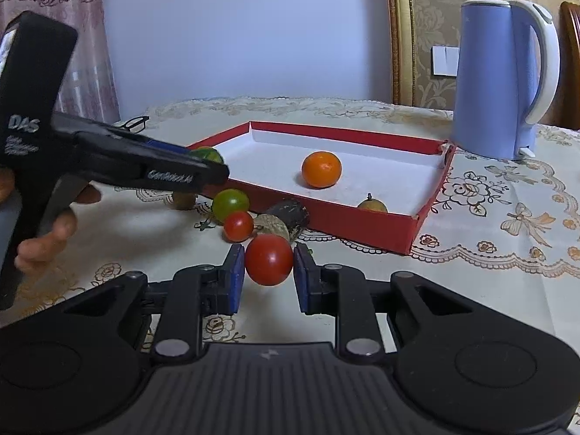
Operator: Width of the orange fruit please.
Robot: About 0.043 meters.
Operator: What is the direct line distance between the smaller red tomato at (239, 226) and the green tomato at (229, 201)?
Robot: About 0.037 meters.
Operator: Can you tell me whether the orange fruit or the smaller red tomato at (239, 226) is closer to the camera?
Robot: The smaller red tomato.
